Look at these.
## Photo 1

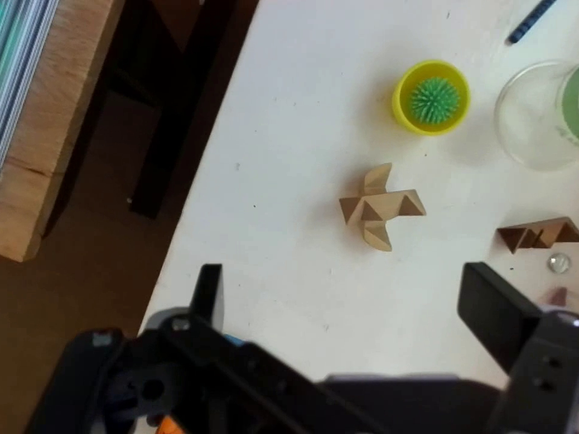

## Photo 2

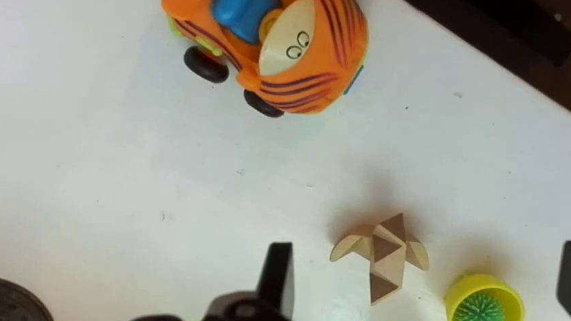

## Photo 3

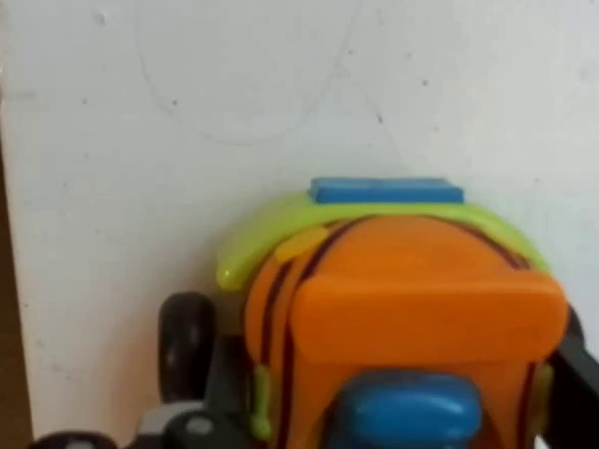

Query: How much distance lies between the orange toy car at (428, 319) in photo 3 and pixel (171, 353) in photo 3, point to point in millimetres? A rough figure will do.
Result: Roughly 57 mm.
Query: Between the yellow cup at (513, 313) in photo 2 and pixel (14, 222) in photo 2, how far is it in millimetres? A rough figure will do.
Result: Roughly 362 mm.
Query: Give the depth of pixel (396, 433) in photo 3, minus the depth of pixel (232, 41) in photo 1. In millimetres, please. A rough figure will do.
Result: -940 mm.
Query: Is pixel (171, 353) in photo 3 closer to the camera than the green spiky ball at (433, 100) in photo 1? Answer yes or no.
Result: Yes.
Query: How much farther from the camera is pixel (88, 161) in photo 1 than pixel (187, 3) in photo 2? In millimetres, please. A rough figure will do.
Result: 779 mm.
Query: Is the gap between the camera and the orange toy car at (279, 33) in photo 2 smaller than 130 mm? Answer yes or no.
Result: No.
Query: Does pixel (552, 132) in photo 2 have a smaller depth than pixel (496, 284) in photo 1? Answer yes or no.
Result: No.
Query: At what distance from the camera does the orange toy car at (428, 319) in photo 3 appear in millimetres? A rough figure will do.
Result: Roughly 131 mm.
